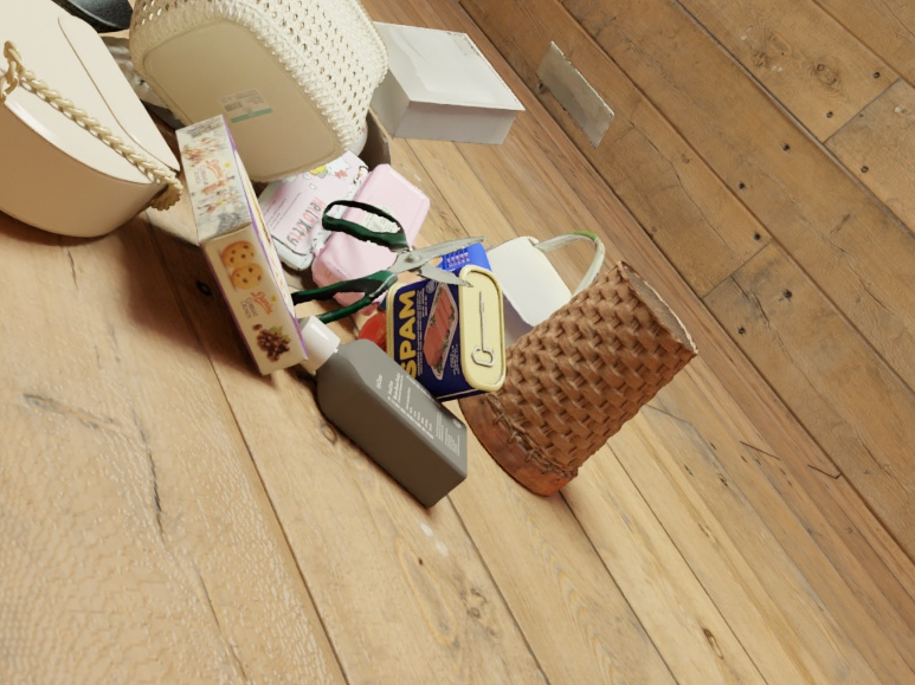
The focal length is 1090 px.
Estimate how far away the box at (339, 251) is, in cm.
106.6
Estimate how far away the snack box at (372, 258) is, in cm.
113.1
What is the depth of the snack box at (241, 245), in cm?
82.5
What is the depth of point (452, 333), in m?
0.926
